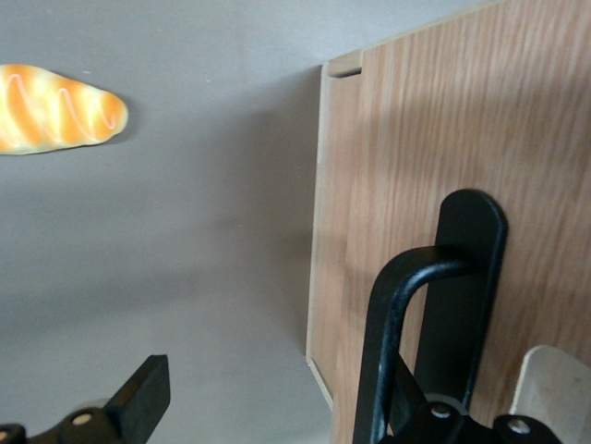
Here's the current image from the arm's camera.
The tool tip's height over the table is 21.5 centimetres.
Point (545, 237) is 27.6 centimetres above the table.
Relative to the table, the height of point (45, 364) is 0.0 centimetres.
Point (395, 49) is 17.3 centimetres above the table.
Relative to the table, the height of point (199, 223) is 0.0 centimetres.
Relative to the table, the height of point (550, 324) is 28.4 centimetres.
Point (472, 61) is 22.9 centimetres above the table.
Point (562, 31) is 26.3 centimetres above the table.
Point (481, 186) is 24.7 centimetres above the table.
